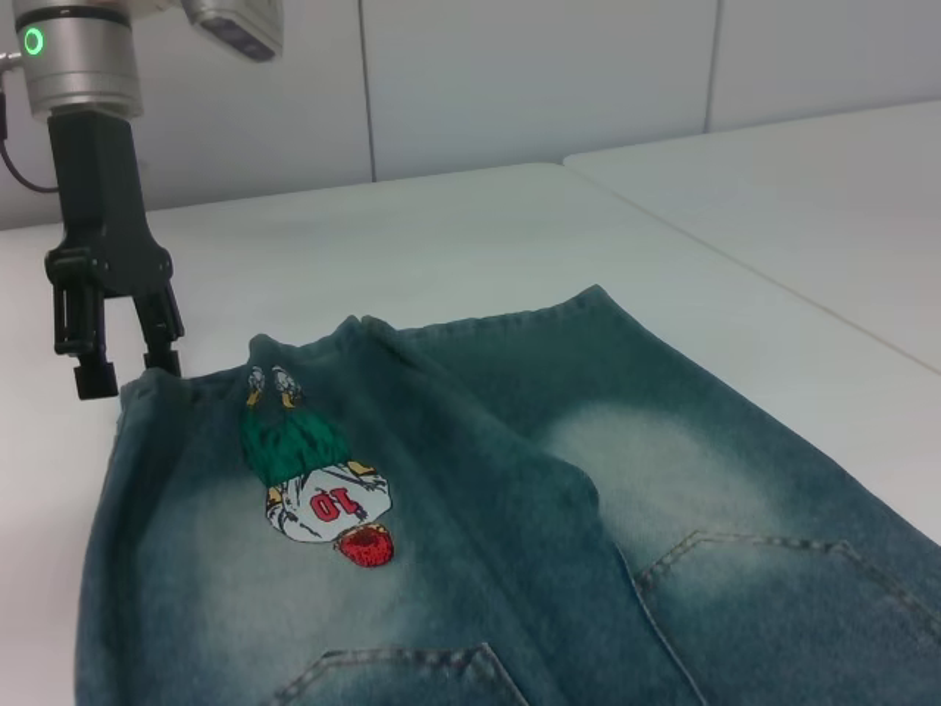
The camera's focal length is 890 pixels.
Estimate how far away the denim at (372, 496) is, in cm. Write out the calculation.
True span: about 35.5 cm
Edge pixels: (102, 496), (872, 496)
Span in pixels = 872 - 102 = 770 px
Distance = focal length * true span / span in pixels = 890 * 35.5 / 770 = 41.0 cm
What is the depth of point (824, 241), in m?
0.711
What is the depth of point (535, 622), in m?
0.352
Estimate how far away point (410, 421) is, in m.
0.473
